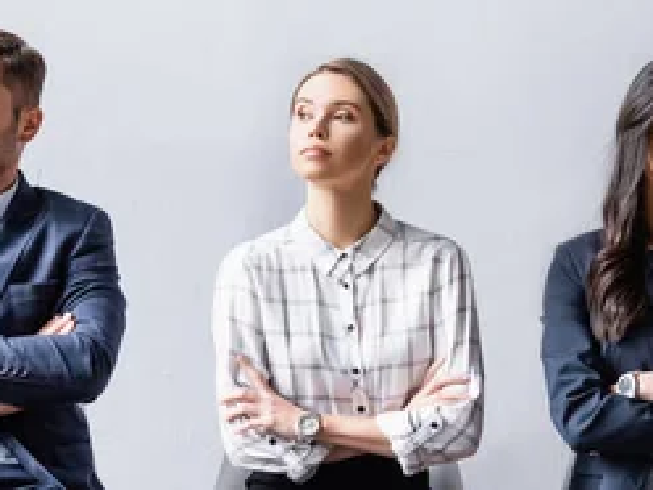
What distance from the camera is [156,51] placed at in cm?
447

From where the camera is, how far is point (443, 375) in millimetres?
3353

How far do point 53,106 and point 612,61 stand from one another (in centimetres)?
130

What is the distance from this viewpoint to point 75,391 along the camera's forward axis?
3258mm

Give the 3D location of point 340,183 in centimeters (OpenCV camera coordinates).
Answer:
(3, -11, 340)

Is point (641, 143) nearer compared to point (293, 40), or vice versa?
point (641, 143)

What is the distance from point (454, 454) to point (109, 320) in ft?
2.10

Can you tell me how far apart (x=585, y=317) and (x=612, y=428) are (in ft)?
0.87

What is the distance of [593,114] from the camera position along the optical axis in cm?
445

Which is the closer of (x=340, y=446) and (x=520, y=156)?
(x=340, y=446)

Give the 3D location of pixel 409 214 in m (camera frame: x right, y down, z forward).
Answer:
(0.19, -0.07, 4.47)

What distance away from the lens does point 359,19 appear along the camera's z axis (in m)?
4.47

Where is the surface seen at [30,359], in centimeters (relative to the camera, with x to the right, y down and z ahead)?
(-49, 19, 322)

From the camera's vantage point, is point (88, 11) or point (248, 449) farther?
point (88, 11)

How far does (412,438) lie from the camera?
3.24m

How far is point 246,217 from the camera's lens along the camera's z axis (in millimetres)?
4475

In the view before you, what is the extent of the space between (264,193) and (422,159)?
1.24 feet

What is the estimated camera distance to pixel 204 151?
176 inches

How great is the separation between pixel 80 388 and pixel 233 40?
4.68 ft

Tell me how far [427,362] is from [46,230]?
0.71m

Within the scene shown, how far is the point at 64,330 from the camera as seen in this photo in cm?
332
